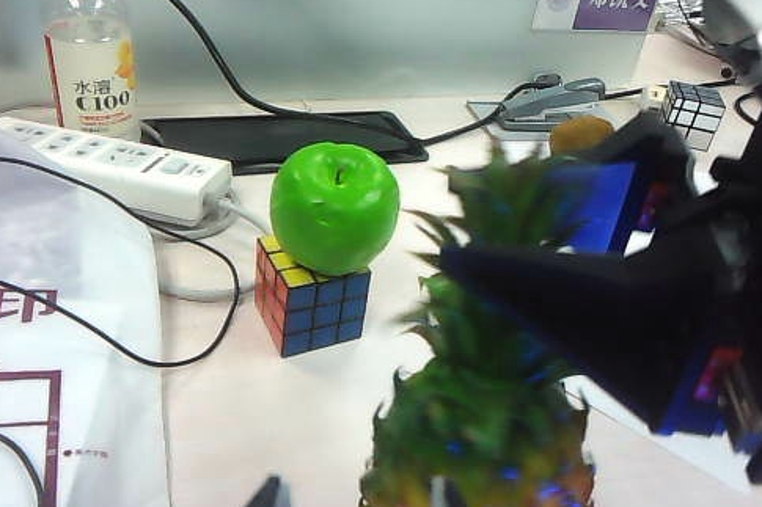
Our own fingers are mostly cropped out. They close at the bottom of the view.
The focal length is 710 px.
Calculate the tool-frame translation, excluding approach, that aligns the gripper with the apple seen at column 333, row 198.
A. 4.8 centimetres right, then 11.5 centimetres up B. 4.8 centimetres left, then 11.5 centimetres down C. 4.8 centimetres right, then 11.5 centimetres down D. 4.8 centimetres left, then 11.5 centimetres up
B. 4.8 centimetres left, then 11.5 centimetres down
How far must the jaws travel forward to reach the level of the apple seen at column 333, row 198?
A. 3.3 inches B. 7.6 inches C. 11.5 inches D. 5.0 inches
C. 11.5 inches
